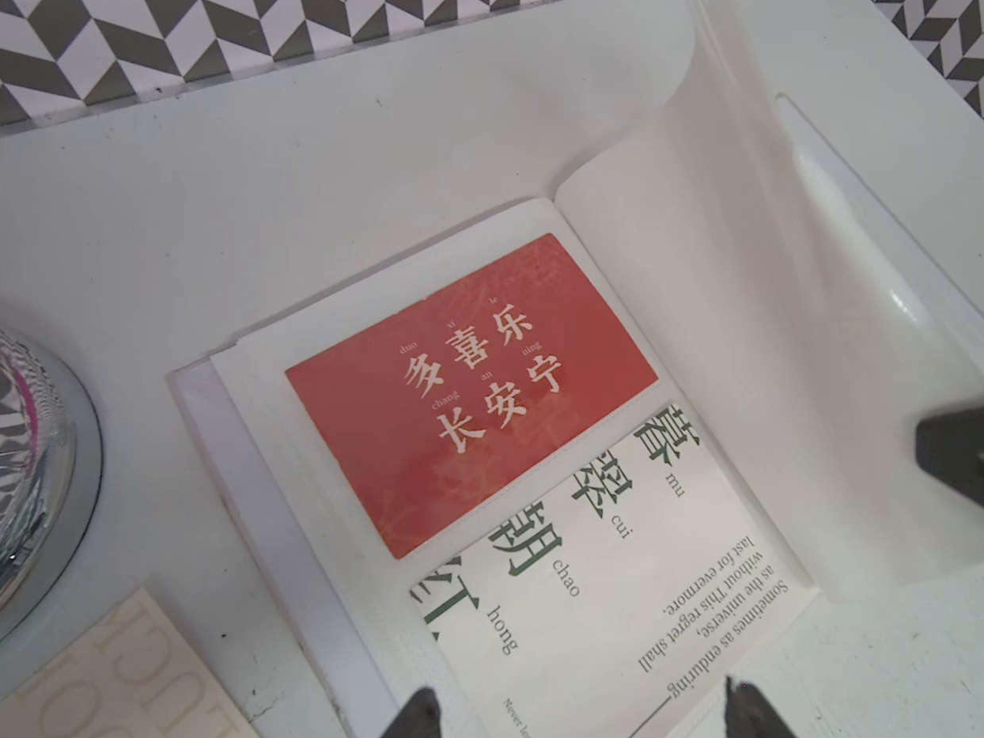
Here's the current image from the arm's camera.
- Wider than 7 cm? I mean the red card.
a. No b. Yes
- b
- length the red card please
a. 15.8 cm b. 10.0 cm
- a
